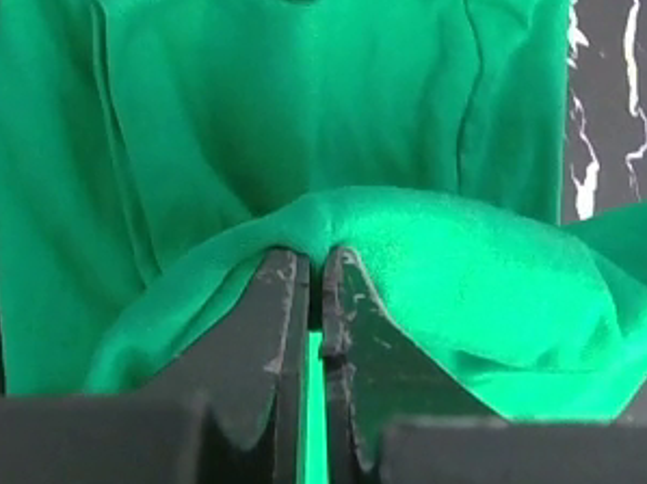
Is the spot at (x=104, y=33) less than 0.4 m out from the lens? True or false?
True

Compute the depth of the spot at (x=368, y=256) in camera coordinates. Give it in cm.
Around 15.6 cm

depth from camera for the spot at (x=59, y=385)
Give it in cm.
Around 23.9 cm

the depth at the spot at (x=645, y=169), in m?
Around 0.390 m

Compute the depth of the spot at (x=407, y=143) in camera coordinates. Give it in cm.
Around 29.3 cm

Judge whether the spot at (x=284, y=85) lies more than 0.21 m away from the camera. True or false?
True

